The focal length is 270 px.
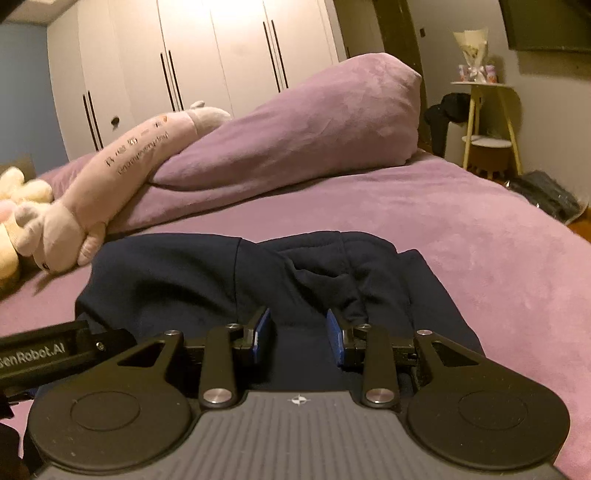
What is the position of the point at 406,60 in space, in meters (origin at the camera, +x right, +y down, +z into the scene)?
(1.227, -2.175, 2.415)

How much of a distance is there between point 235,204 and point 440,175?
0.37 m

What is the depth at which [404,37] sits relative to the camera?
2235 millimetres

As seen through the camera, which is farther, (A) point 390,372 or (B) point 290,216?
(B) point 290,216

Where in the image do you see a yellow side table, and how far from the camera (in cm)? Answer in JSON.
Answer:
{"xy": [488, 122], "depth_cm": 154.9}

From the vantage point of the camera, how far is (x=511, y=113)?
1.30 m

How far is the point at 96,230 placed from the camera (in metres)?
0.50

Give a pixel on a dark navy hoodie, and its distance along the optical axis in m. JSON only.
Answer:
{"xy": [192, 281], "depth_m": 0.152}

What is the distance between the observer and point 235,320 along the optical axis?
0.15m

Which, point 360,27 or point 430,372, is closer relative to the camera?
point 430,372

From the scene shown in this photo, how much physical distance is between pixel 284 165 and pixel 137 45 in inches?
82.47

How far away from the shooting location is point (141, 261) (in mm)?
153

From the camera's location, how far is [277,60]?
162.4cm

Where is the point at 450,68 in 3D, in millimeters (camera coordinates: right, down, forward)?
(1329, -1601, 1749)

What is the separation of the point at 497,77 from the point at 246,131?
1.77 meters

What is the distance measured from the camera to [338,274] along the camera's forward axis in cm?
15.5

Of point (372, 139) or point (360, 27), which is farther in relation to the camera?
point (360, 27)

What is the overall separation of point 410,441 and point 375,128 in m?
0.49

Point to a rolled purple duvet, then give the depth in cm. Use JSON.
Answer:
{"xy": [314, 122], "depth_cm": 44.7}

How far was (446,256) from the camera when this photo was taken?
0.23m
